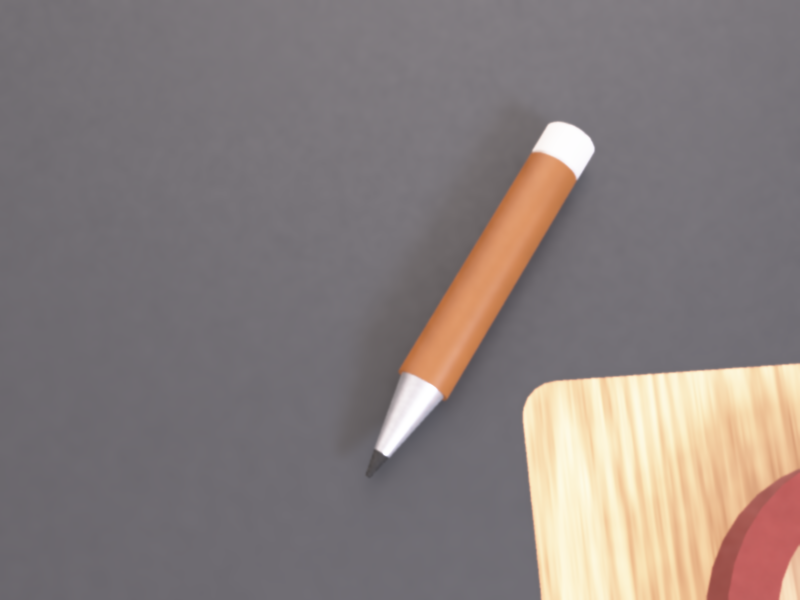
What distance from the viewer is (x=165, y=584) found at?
0.348m

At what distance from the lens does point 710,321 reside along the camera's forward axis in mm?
371

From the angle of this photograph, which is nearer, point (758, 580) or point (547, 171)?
point (758, 580)

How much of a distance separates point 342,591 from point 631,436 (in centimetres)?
10.2

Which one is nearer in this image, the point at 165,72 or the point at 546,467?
the point at 546,467

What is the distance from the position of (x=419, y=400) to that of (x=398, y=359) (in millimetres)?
23

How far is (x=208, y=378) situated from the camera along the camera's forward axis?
365 mm

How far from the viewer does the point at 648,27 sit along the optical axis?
1.312ft

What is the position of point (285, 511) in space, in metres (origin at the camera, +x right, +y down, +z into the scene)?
(-0.035, 0.065, 0.354)

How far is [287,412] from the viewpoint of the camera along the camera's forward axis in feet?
1.189

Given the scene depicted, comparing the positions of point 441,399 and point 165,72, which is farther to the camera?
point 165,72

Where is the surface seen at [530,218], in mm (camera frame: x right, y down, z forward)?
(41, -26, 362)

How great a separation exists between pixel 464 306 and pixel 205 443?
0.300 feet

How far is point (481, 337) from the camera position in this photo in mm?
358

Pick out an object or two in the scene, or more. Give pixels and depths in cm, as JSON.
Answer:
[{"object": "marker", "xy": [483, 283], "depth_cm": 35.6}]

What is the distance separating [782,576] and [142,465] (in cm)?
19.3

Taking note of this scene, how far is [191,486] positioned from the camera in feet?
1.167

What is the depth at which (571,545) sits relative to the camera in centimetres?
35.1
